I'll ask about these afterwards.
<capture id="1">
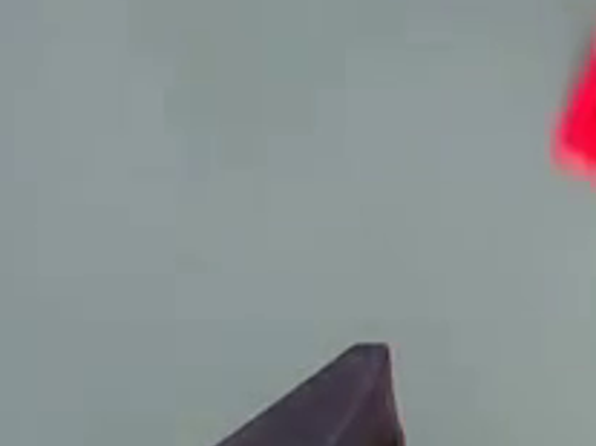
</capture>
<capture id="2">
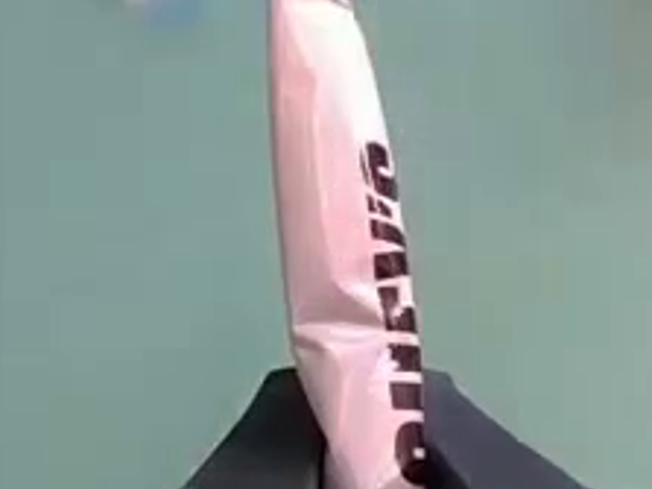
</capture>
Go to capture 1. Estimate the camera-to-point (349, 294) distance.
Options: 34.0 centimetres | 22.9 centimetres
34.0 centimetres

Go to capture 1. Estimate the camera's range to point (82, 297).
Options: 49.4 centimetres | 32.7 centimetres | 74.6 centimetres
32.7 centimetres

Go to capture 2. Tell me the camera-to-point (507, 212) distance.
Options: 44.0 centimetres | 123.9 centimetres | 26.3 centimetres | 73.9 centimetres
44.0 centimetres

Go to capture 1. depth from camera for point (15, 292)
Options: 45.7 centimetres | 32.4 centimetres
32.4 centimetres

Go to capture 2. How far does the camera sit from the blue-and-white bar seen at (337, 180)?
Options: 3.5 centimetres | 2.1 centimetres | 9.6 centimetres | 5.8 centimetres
9.6 centimetres

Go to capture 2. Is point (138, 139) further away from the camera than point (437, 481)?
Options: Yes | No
Yes

